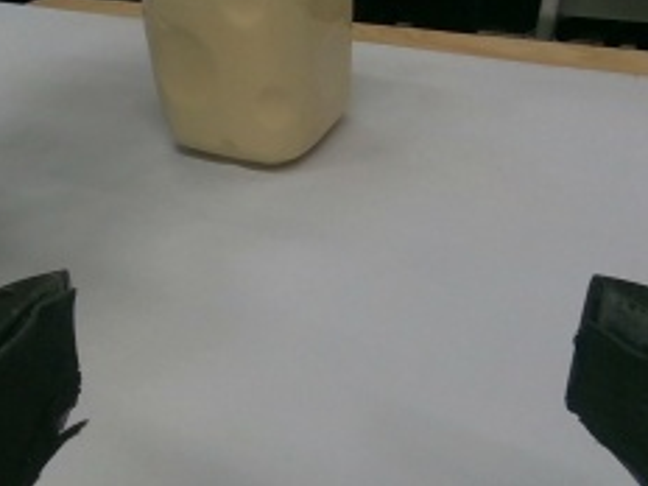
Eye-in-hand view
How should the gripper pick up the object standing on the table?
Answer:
Center the open jaws around its sides, then close gently and lift it straight up.
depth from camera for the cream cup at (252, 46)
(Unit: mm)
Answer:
259 millimeters.
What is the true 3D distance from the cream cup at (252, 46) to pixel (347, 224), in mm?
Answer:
86 millimeters.
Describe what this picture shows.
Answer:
A cream-colored container with rounded dents in its sides stands near the back of a white surface with a wooden edge, with two dark gripper fingers in the foreground.
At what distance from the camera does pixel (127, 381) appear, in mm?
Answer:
195 millimeters.
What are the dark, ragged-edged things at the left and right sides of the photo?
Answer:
The gripper's fingers
